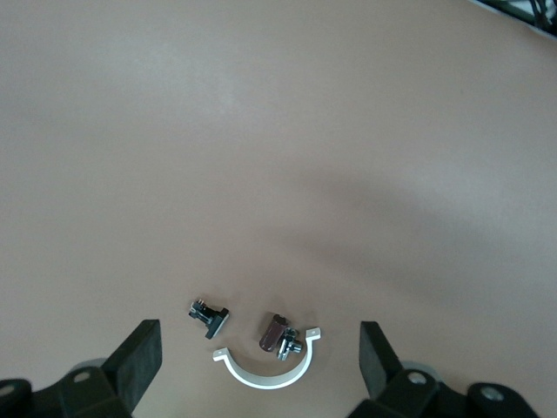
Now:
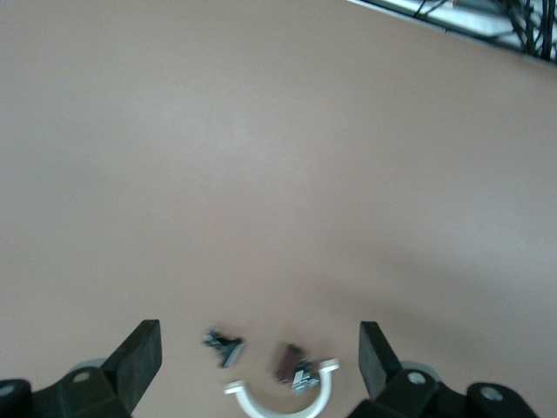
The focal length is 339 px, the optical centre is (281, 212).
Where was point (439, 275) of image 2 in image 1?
[422, 251]
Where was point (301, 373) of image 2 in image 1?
[284, 342]
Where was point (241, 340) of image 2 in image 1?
[226, 312]
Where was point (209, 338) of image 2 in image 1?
[193, 310]
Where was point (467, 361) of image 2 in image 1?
[440, 329]
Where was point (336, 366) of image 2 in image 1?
[318, 335]
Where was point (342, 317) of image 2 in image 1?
[327, 289]
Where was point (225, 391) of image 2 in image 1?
[210, 358]
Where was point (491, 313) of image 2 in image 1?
[466, 286]
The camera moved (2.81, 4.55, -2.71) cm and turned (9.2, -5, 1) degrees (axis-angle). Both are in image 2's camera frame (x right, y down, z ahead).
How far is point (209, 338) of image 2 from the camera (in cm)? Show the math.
Match in image 1: (193, 310)
Lens distortion: small
With the camera's turn undone = (193, 310) rotated by (-9.2, 5, -1) degrees = (222, 371)
Disparity in y = 371 − 338 = 33 px
Pixels from centre = 371 − 212 = 159 px
Depth = (focal length × move down − pixels from centre × move ahead) / disparity = (339 × 4.55 − 159 × (-2.71)) / 33 = (1542.45 − (-430.89)) / 33 = 1973.34 / 33 = 59.8 cm
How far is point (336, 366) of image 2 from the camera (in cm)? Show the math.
Match in image 1: (318, 335)
Lens distortion: small
With the camera's turn undone = (318, 335) rotated by (-9.2, 5, -1) degrees = (355, 402)
Disparity in y = 402 − 366 = 36 px
Pixels from centre = 402 − 212 = 190 px
Depth = (focal length × move down − pixels from centre × move ahead) / disparity = (339 × 4.55 − 190 × (-2.71)) / 36 = (1542.45 − (-514.9)) / 36 = 2057.35 / 36 = 57.1 cm
